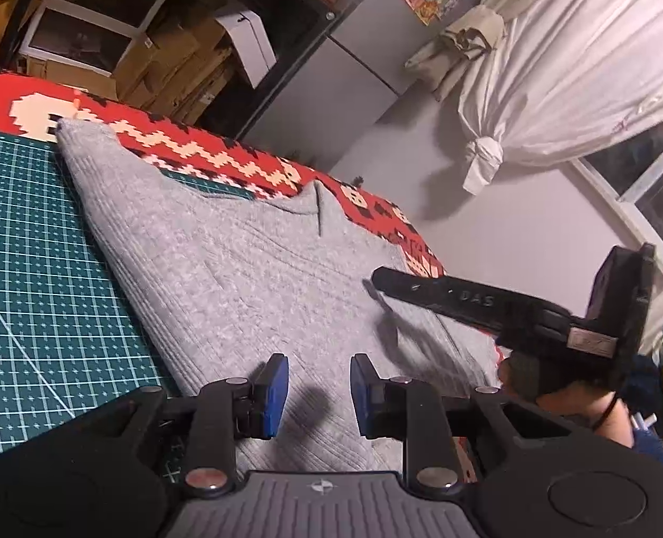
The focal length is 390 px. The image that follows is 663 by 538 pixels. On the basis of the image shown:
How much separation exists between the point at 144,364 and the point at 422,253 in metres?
0.451

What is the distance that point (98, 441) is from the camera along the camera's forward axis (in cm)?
6.1

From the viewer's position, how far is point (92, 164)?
17.6cm

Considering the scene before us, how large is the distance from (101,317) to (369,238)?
30.1 cm

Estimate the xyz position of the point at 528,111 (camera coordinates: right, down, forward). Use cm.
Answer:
(71.4, -56.7, 120.7)

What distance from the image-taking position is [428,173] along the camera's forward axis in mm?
1588

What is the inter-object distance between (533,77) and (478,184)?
47.7cm

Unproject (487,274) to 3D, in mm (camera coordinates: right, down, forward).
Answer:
(593, 19, 1409)

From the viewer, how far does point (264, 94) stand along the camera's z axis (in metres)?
1.356

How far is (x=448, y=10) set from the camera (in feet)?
4.210

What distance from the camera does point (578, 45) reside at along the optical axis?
1.074 metres

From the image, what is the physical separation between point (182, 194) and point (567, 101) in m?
1.447

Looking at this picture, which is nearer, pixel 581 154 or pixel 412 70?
pixel 581 154

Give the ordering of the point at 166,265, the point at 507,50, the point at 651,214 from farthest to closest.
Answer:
the point at 507,50 → the point at 651,214 → the point at 166,265

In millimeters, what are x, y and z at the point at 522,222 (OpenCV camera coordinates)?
(710, -173, 1332)

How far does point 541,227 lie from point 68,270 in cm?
145.3

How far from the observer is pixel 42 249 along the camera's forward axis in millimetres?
140

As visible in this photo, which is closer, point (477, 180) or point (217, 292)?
point (217, 292)

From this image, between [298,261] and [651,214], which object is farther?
[651,214]

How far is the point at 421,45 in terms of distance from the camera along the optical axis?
1.393 metres

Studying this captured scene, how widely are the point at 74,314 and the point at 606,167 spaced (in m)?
1.632

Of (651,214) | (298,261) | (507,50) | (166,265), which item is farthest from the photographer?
(507,50)

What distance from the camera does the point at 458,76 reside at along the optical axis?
54.15 inches
